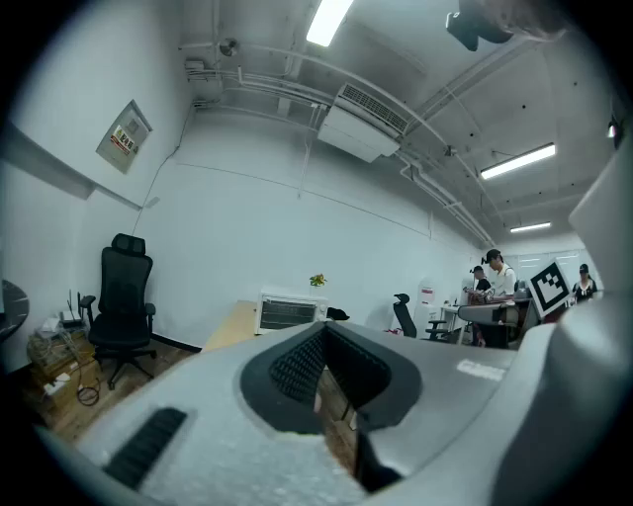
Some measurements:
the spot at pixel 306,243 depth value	173.9 centimeters
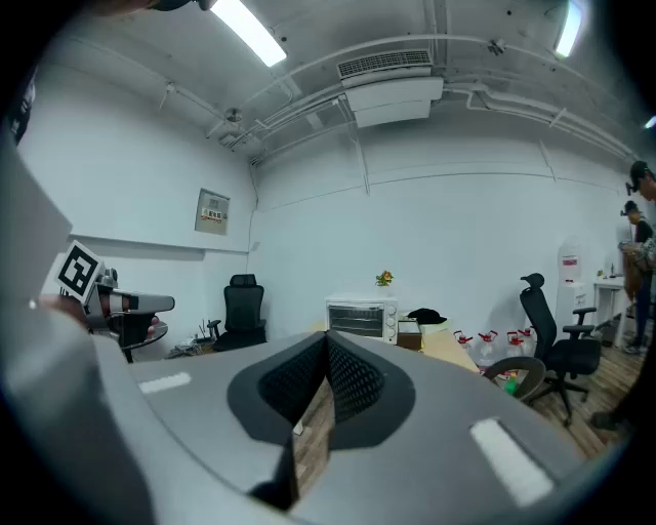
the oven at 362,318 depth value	83.9 centimeters
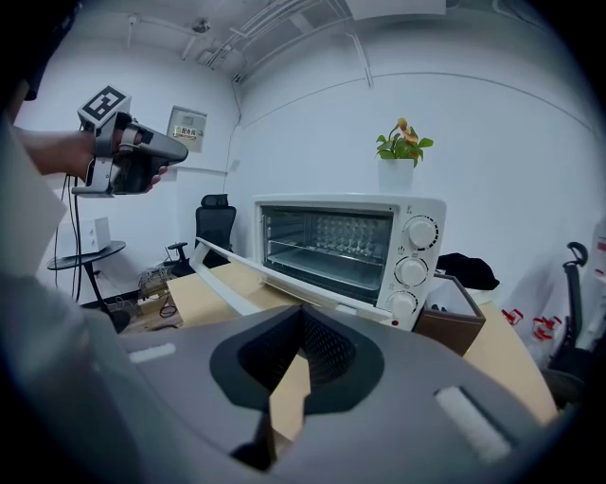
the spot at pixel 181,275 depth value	102.7 centimeters
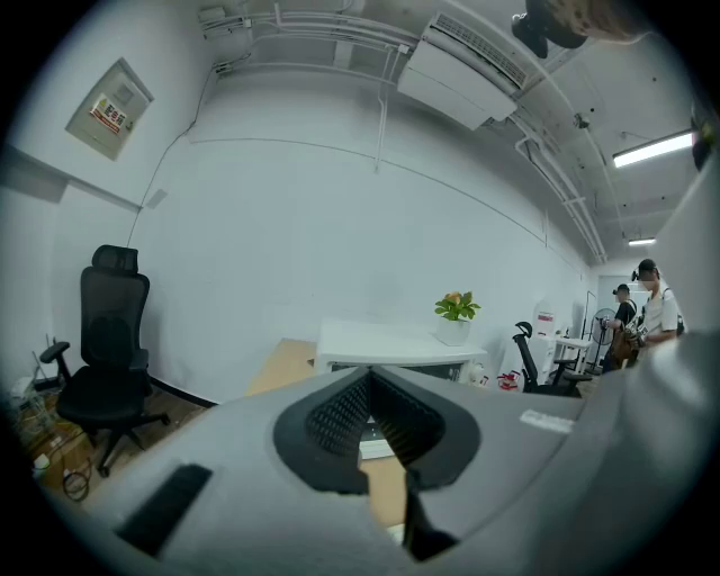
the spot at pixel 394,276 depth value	117.9 centimeters
